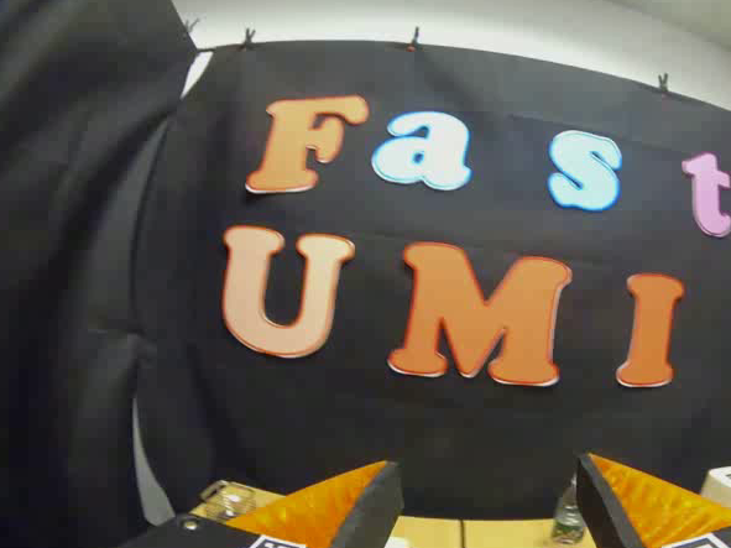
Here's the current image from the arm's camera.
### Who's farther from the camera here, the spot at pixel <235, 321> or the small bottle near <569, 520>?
spot at pixel <235, 321>

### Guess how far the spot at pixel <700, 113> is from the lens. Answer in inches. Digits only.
25.5

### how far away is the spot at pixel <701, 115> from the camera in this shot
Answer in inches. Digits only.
25.5

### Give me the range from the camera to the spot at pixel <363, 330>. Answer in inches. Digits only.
32.5

